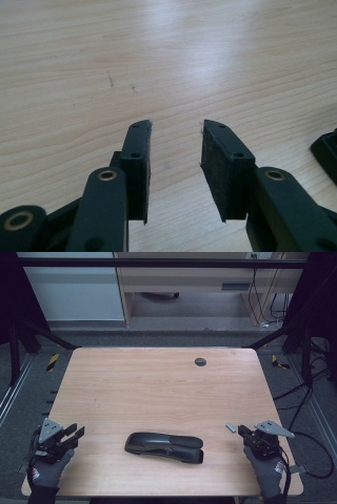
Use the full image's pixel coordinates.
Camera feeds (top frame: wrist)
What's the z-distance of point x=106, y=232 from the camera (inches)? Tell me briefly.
Point x=106, y=232 appears at a camera distance of 1.9 inches.

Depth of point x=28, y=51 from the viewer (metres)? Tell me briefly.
The distance between the lens and point x=28, y=51 is 0.280 metres.

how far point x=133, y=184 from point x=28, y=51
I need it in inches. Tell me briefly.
The vector from point x=133, y=184 to point x=28, y=51 has a length of 11.3 inches.

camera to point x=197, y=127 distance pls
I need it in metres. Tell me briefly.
Along the camera's viewing axis, point x=197, y=127 is 0.215 metres out.

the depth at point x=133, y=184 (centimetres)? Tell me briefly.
From the viewpoint of this photo, point x=133, y=184 is 7.8 centimetres away.

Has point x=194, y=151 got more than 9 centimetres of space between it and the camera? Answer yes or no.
Yes

